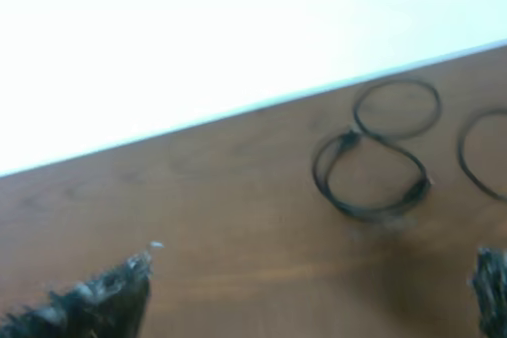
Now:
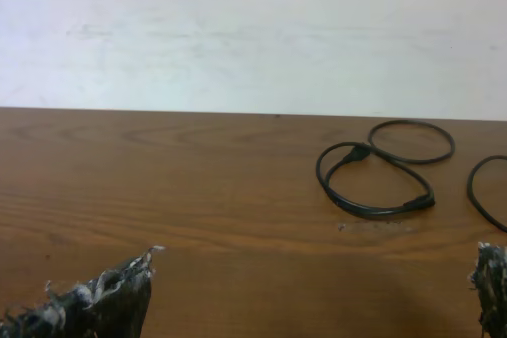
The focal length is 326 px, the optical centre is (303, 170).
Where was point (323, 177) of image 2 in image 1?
[322, 183]
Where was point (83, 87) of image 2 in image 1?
[61, 135]
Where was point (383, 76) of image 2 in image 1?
[355, 42]
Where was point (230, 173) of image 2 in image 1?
[236, 199]
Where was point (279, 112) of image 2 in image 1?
[260, 104]
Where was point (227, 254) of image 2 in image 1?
[260, 293]
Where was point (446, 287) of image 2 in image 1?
[453, 278]
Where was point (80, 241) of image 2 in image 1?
hidden
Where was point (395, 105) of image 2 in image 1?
[373, 66]
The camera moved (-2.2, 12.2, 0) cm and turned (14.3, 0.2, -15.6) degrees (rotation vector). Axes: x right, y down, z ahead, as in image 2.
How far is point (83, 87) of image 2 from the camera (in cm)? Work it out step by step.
In image 1: (61, 135)
Lens distortion: small
Corrected for the turn = (61, 135) rotated by (-14.3, -0.2, 15.6) degrees = (71, 153)
Disparity in y = 153 - 87 = 66 px
Pixels from centre = 153 - 170 = -17 px
Depth = (focal length × move down - pixels from centre × move ahead) / disparity = (326 × 12.2 - (-17) × 0) / 66 = (3977.2 - 0) / 66 = 3977.2 / 66 = 60.3 cm
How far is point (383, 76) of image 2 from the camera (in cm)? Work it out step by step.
In image 1: (355, 42)
Lens distortion: small
Corrected for the turn = (355, 42) rotated by (-14.3, -0.2, 15.6) degrees = (371, 145)
Disparity in y = 145 - 76 = 69 px
Pixels from centre = 145 - 170 = -25 px
Depth = (focal length × move down - pixels from centre × move ahead) / disparity = (326 × 12.2 - (-25) × 0) / 69 = (3977.2 - 0) / 69 = 3977.2 / 69 = 57.6 cm
